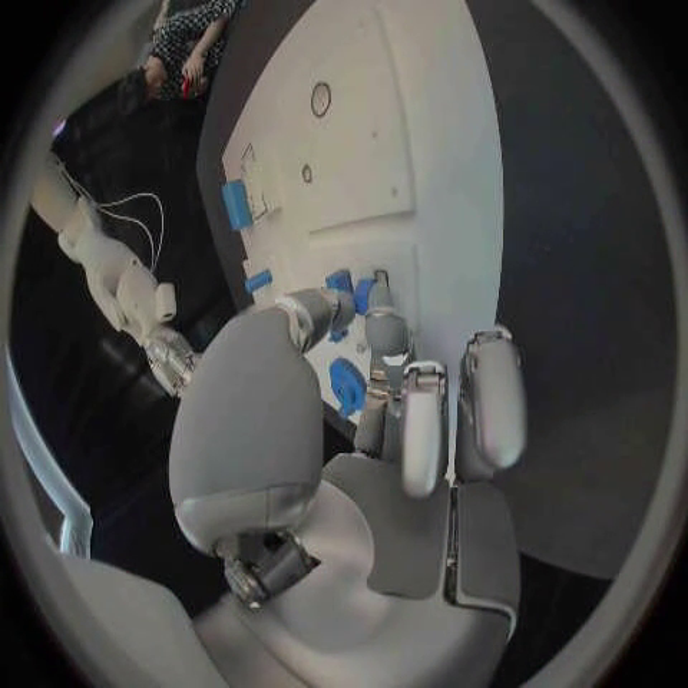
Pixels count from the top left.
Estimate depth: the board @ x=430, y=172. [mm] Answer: Roughly 88 millimetres.
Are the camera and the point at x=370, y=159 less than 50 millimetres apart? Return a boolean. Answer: False
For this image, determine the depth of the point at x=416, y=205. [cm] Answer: That's 10.2 centimetres.
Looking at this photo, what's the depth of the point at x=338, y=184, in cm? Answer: It's about 12.5 centimetres away.
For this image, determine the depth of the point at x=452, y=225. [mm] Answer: I'd say 94 millimetres.
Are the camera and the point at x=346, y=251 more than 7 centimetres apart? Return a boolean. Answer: True
